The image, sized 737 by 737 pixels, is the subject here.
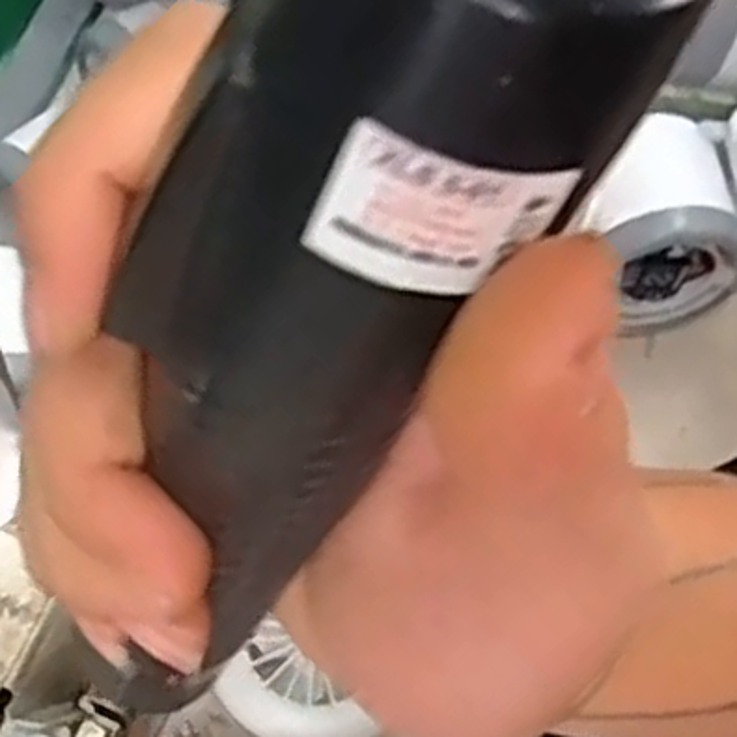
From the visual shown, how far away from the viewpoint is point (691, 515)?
0.222 metres

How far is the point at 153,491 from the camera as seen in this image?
0.575ft

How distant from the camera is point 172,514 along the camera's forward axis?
176 millimetres

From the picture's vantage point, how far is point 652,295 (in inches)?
17.56

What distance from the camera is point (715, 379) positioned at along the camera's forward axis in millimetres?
450

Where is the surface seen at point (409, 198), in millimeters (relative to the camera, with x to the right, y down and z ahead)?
(3, -15, 116)

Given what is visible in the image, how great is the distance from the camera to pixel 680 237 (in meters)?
0.422

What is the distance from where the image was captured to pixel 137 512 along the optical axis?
0.174 meters

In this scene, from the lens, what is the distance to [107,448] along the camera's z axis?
6.79 inches

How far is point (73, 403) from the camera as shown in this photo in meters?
0.172

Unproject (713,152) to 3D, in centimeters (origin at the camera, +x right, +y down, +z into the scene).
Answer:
(11.6, -7.2, 44.7)
